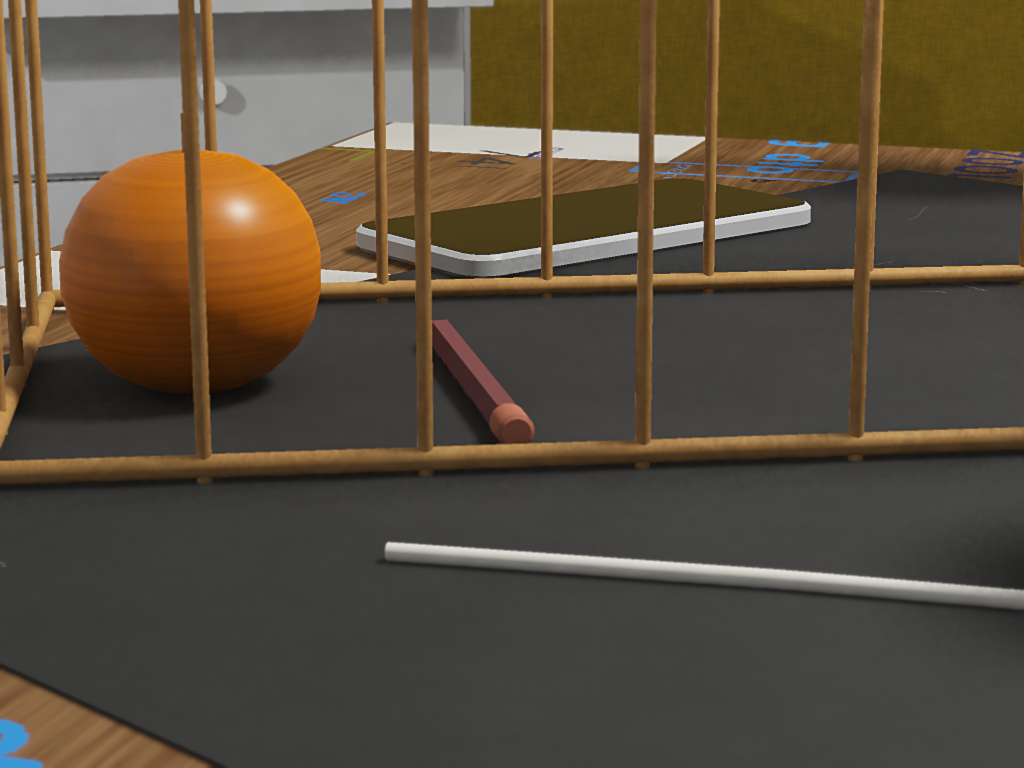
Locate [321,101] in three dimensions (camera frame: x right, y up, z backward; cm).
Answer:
(-19.4, 28.7, -233.5)

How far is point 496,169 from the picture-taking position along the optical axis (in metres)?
0.944

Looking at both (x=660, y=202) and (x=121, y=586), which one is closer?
(x=121, y=586)

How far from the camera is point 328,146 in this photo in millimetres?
1005

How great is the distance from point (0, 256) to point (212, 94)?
5.500ft

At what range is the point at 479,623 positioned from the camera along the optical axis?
0.434 m

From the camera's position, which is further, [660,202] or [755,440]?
[660,202]

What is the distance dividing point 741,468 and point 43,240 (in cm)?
25.4

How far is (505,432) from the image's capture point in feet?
1.781

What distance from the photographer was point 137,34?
2.277 meters

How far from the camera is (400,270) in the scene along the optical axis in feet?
2.464

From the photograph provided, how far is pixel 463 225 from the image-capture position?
2.549 ft

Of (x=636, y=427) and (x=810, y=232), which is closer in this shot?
(x=636, y=427)

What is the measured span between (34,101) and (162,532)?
229mm

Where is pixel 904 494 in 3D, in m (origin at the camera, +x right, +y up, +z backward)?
(0.087, -0.025, -0.511)

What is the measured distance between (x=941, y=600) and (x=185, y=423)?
210mm

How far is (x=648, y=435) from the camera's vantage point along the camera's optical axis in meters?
0.530

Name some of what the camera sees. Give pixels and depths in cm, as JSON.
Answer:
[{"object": "pencil", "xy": [481, 386], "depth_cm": 57.1}]
